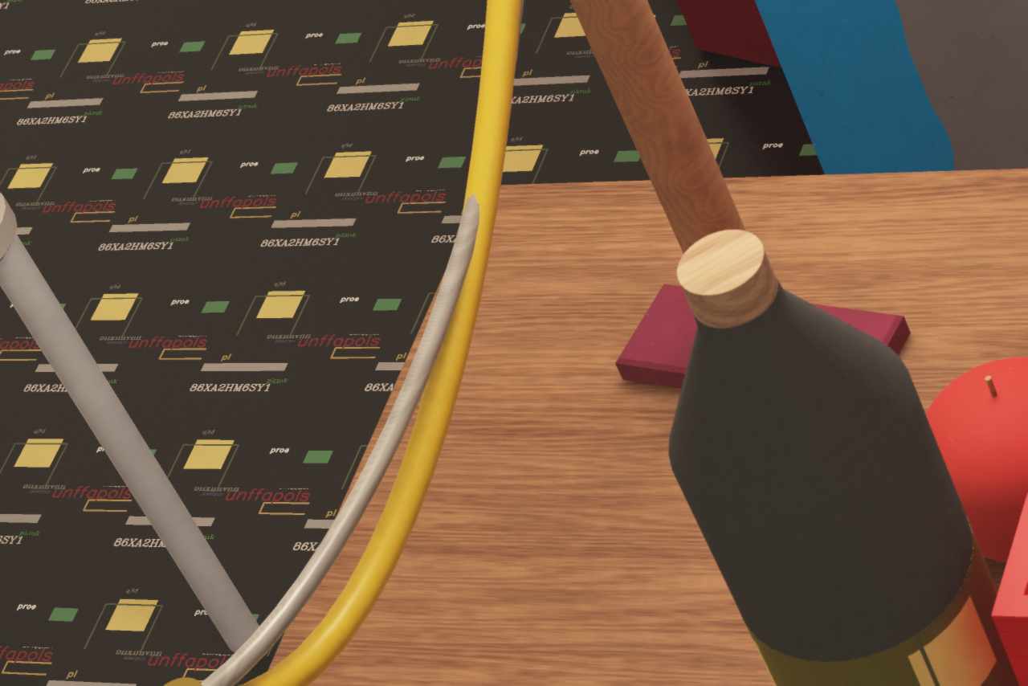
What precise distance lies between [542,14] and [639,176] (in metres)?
0.263

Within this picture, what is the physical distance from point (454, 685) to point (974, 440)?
0.850ft

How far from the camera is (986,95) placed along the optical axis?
207.3cm

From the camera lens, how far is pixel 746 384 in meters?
1.180

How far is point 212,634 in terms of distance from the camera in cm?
271.4

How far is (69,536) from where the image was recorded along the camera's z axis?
2.851 meters

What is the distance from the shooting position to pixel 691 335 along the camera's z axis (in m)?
1.597

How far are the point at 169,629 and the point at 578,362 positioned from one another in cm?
115.9

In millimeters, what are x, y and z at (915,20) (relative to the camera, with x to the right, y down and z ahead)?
(231, -186, 2046)

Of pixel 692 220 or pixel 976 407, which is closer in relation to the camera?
pixel 976 407

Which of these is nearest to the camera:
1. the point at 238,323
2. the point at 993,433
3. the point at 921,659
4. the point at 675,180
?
the point at 921,659

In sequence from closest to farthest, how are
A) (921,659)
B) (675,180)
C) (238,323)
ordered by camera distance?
1. (921,659)
2. (675,180)
3. (238,323)

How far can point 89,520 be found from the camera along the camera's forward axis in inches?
112.45

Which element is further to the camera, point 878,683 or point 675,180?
point 675,180

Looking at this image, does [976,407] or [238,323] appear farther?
[238,323]

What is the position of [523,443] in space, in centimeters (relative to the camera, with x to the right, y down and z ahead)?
(0.4, 4.6, 160.9)

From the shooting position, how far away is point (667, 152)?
4.882 ft

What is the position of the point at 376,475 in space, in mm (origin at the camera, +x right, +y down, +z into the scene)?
(-52, 50, 1353)

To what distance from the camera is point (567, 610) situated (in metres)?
1.526

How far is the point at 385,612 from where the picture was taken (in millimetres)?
1564

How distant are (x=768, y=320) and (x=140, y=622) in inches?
64.45

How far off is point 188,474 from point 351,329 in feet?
0.595

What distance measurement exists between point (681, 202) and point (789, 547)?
1.089 feet
